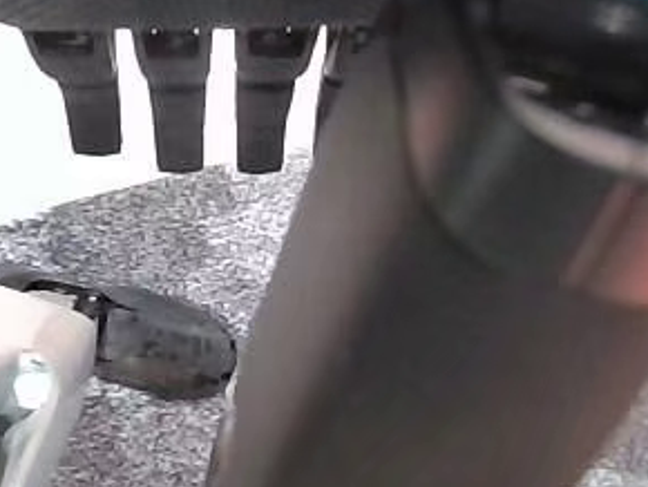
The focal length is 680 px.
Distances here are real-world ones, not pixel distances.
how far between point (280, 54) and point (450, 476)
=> about 10.2 centimeters
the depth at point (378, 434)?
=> about 6.6 centimeters
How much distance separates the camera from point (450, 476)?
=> about 6.9 centimeters
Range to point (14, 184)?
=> about 46.5 centimeters
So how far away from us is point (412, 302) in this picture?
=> about 5.8 centimeters
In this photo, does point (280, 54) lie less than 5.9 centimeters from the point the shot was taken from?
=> no
